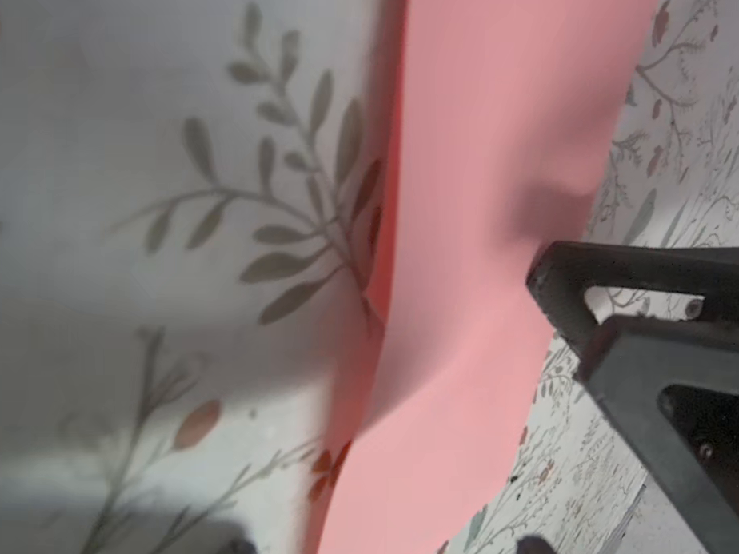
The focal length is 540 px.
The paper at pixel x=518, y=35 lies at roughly 10cm from the camera.
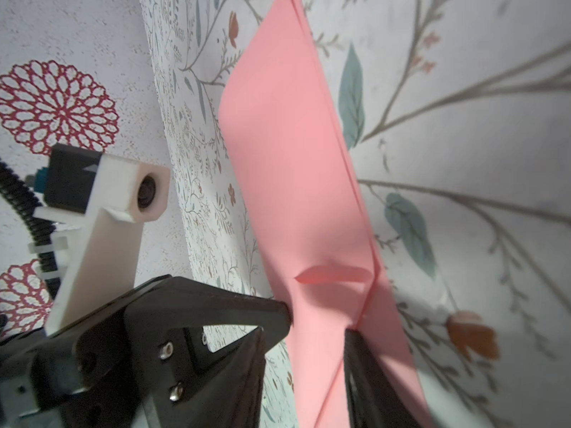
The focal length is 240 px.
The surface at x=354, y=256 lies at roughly 9cm from the camera.
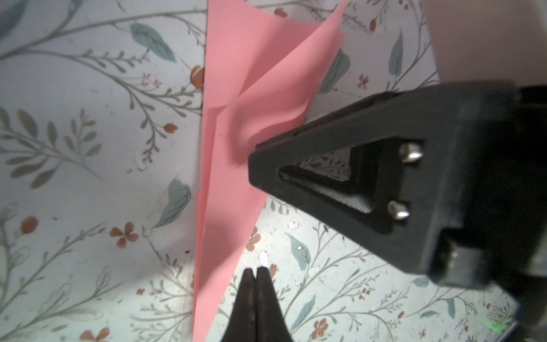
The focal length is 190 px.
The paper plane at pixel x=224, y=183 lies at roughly 11cm from the camera.
